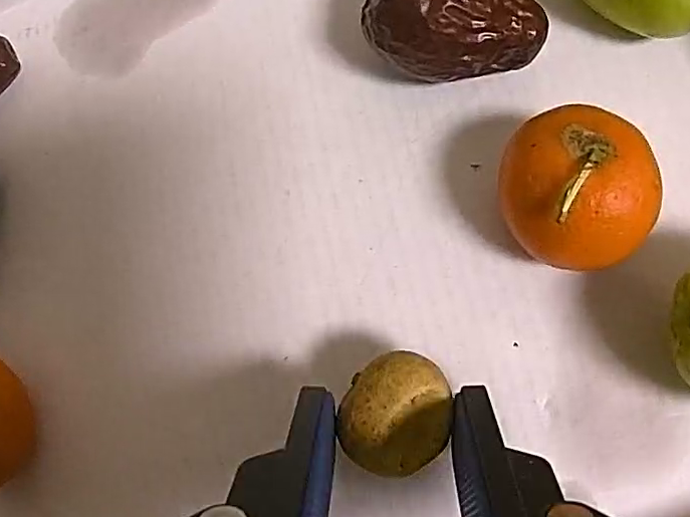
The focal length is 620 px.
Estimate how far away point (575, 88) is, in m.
0.154
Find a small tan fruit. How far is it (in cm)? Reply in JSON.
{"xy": [395, 414], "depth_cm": 11.4}
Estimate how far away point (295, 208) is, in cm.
15.3
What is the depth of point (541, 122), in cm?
12.4
